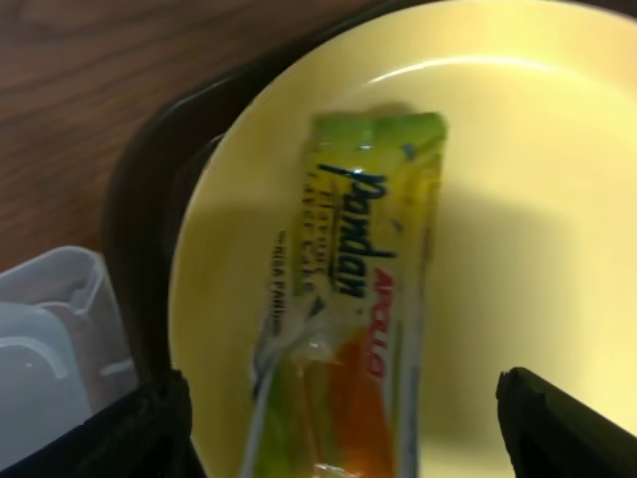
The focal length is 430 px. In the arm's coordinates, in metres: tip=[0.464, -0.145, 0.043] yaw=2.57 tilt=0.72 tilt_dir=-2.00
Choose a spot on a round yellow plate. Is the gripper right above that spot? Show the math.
Round yellow plate: at (577, 198)
Spot straight below the gripper: (348, 384)
Error right in the image ≈ 0.073 m
Error up in the image ≈ 0.057 m
Image right, in the arm's axes = (cos(yaw), sin(yaw)) = (cos(2.57), sin(2.57)) = (-0.841, 0.541)
Image up, in the arm's axes = (-sin(yaw), cos(yaw)) = (-0.541, -0.841)
Move = error right × image right + error up × image up = 0.073 × (-0.841, 0.541) + 0.057 × (-0.541, -0.841) = (-0.092, -0.008) m
Goal = tip + move = (0.464, -0.145) + (-0.092, -0.008) = (0.372, -0.153) m
Distance to move = √((-0.092)² + (-0.008)²) = 0.092 m
Lined up (within 0.02 m)? 0.092 ≥ 0.02, so no
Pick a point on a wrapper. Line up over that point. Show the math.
Wrapper: at (357, 306)
Spot straight below the gripper: (348, 384)
Error right in the image ≈ 0.003 m
Error up in the image ≈ 0.022 m
Image right, in the arm's axes = (cos(yaw), sin(yaw)) = (cos(2.57), sin(2.57)) = (-0.841, 0.541)
Image up, in the arm's axes = (-sin(yaw), cos(yaw)) = (-0.541, -0.841)
Move = error right × image right + error up × image up = 0.003 × (-0.841, 0.541) + 0.022 × (-0.541, -0.841) = (-0.014, -0.017) m
Goal = tip + move = (0.464, -0.145) + (-0.014, -0.017) = (0.450, -0.162) m
Distance to move = √((-0.014)² + (-0.017)²) = 0.022 m
Lined up before moving (within 0.02 m)? 0.022 ≥ 0.02, so no
